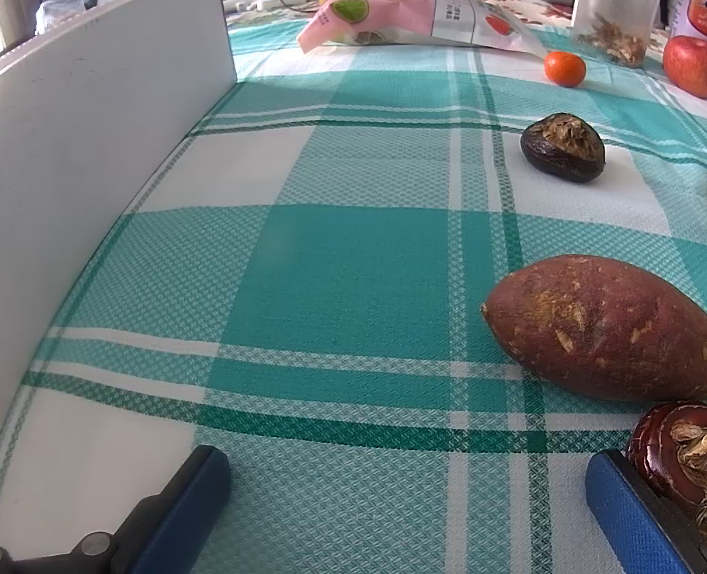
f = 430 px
- How far away from the viewer does the surface at column 208, row 35 sit?
A) 17.4 centimeters B) 25.0 centimeters C) 36.1 centimeters D) 52.1 centimeters
- B
- Which of the two, the surface at column 604, row 288 or the surface at column 465, row 77, is further from the camera?
A) the surface at column 465, row 77 B) the surface at column 604, row 288
- A
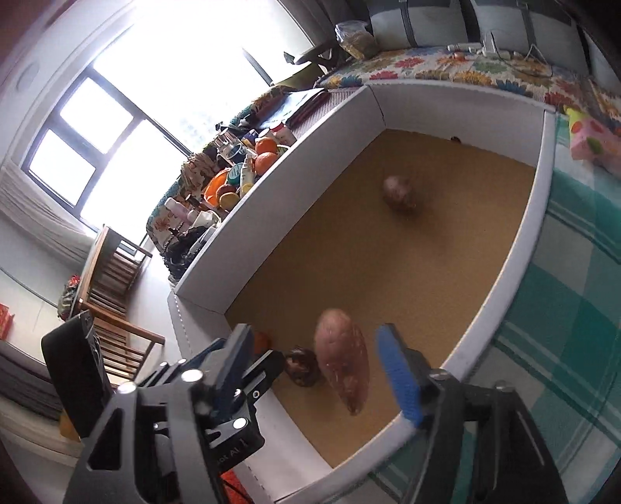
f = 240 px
- How far away from the viewer does the surface at column 500, row 339 sit?
A) 10.9 centimeters B) 22.6 centimeters C) 32.6 centimeters D) 15.7 centimeters
- D
- Which of the two, the surface at column 128, row 316 or the surface at column 275, row 315, is further from the camera?
A) the surface at column 128, row 316 B) the surface at column 275, row 315
- A
